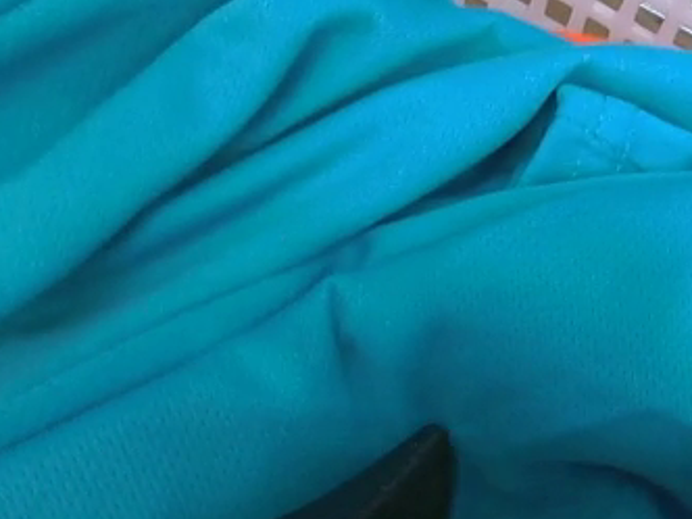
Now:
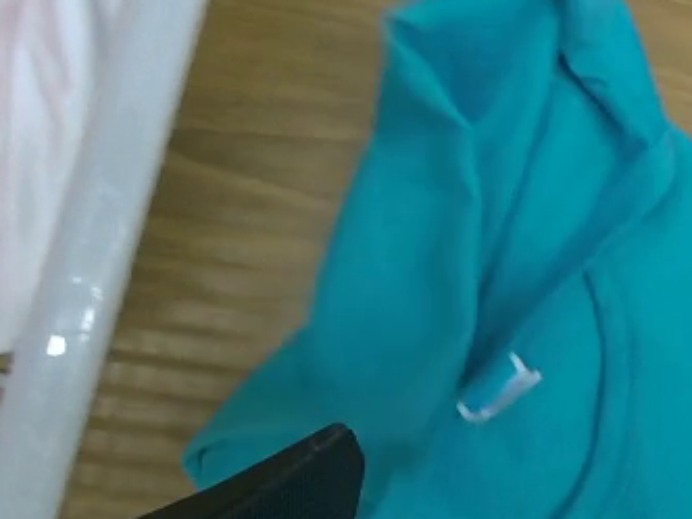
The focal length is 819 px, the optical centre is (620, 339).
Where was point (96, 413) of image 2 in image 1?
out of view
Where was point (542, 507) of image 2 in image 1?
out of view
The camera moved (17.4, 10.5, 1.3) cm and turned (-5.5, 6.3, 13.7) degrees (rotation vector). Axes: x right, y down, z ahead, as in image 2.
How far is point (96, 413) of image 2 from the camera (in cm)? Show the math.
Match in image 1: out of view, so can't triangulate
Depth ~ 24.1 cm
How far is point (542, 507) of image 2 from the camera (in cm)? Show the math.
Match in image 1: out of view, so can't triangulate
Depth ~ 27.3 cm
